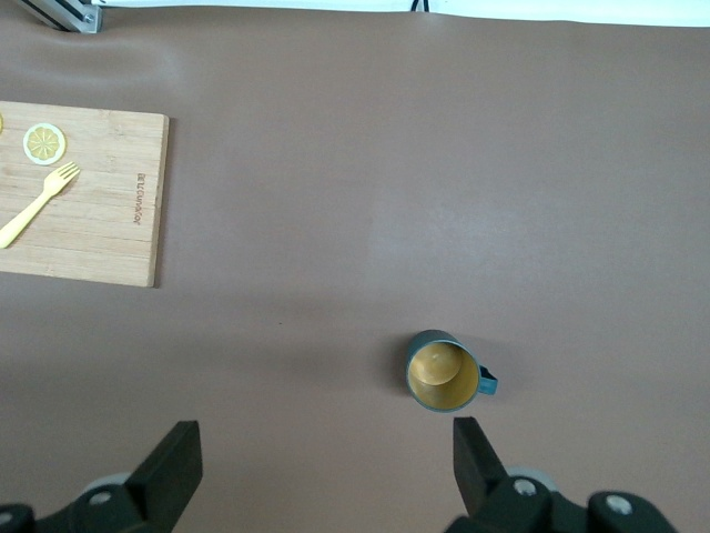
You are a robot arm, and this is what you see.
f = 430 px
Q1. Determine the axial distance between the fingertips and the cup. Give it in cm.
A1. Still 39.0 cm.

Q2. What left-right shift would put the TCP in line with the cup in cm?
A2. It's 13.0 cm to the right.

